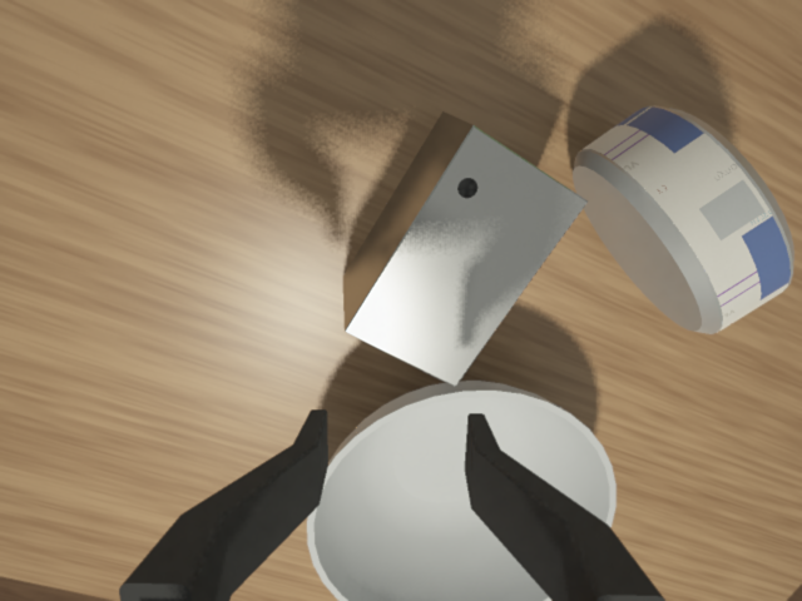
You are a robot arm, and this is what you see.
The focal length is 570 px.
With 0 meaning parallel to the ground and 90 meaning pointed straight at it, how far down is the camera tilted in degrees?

67°.

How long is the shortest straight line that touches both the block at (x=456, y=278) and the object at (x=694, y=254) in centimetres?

0.9 cm.

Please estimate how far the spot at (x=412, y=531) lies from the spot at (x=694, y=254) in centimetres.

20.7 cm.

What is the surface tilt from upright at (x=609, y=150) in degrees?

9°.

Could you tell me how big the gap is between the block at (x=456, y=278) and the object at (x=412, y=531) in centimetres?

0.7 cm.

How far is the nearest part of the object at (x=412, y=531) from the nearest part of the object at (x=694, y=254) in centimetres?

5.6 cm.

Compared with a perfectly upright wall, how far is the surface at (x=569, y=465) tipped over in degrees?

33°.

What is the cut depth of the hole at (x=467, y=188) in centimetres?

1.3 cm.

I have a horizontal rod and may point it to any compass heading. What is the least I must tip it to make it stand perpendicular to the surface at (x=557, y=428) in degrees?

32°.

